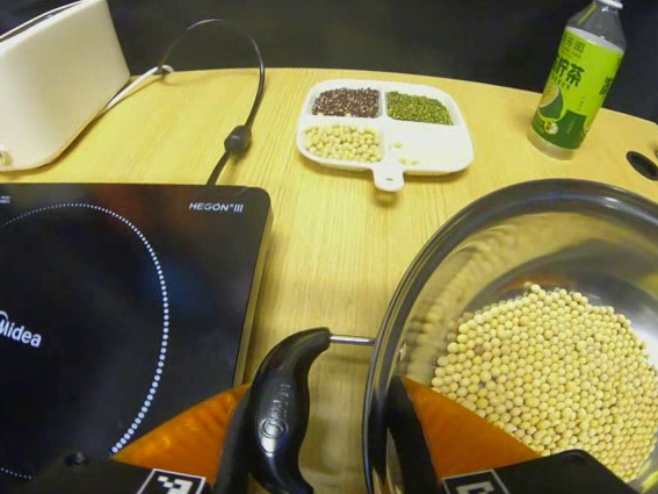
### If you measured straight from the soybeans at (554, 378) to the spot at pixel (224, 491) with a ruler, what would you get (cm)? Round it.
The estimated distance from the spot at pixel (224, 491) to the soybeans at (554, 378) is 18 centimeters.

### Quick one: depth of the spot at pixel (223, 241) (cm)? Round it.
The spot at pixel (223, 241) is at a depth of 19 centimeters.

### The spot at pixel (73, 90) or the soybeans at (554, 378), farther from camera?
Between the spot at pixel (73, 90) and the soybeans at (554, 378), the object deeper in the scene is the spot at pixel (73, 90).

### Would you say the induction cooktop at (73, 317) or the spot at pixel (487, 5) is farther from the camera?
Of the induction cooktop at (73, 317) and the spot at pixel (487, 5), the more remote from the camera is the spot at pixel (487, 5).

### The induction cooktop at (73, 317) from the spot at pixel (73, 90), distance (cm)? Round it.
The spot at pixel (73, 90) lies at a distance from the induction cooktop at (73, 317) of about 31 centimeters.

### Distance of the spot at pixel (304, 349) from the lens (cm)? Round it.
The estimated depth of the spot at pixel (304, 349) from the camera is 13 centimeters.

